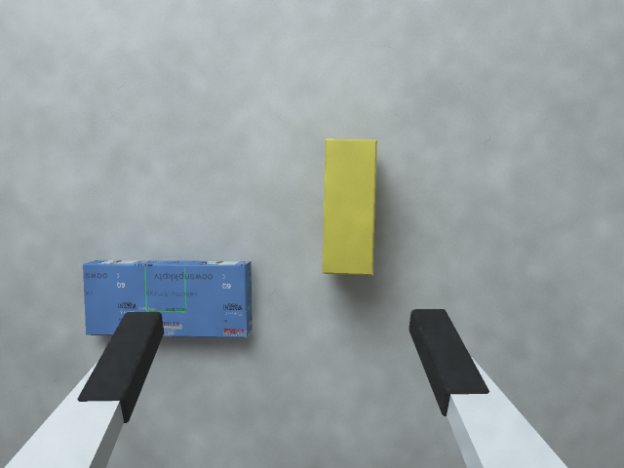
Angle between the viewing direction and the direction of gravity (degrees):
6 deg
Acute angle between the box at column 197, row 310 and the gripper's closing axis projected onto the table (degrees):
0 deg
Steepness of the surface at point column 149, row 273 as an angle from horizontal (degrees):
0 deg
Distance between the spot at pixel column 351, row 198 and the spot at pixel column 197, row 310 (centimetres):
11.7 cm
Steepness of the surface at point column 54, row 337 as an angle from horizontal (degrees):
0 deg
